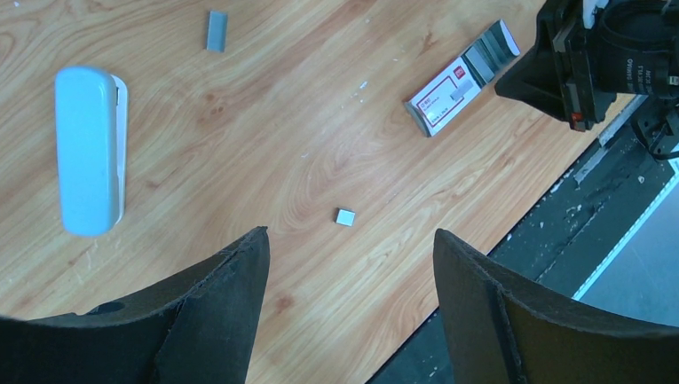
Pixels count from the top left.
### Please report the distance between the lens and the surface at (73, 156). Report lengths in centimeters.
approx. 23.2 cm

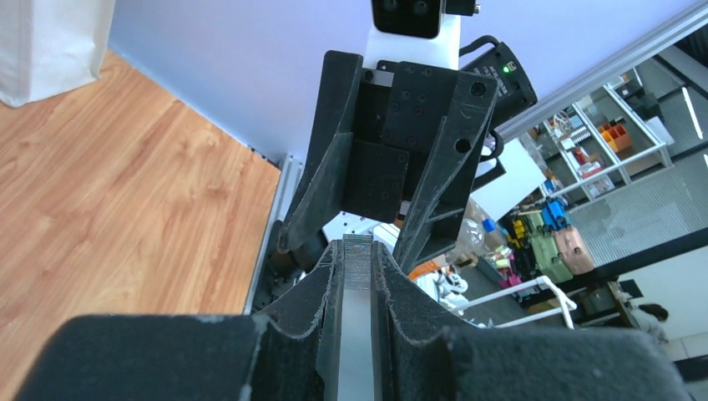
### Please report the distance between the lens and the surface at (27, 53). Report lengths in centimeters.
approx. 46.8 cm

